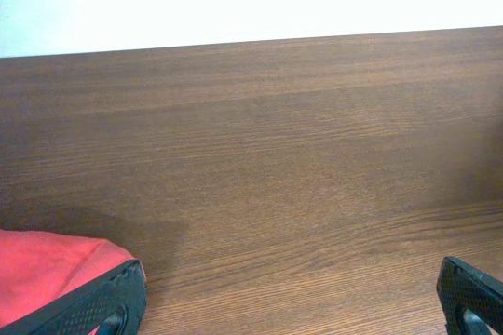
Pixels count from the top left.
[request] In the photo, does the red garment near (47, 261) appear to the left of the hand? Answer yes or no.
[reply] yes
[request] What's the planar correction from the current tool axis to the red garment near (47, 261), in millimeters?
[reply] left 224mm and down 125mm
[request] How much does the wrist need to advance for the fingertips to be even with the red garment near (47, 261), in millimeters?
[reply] 136mm
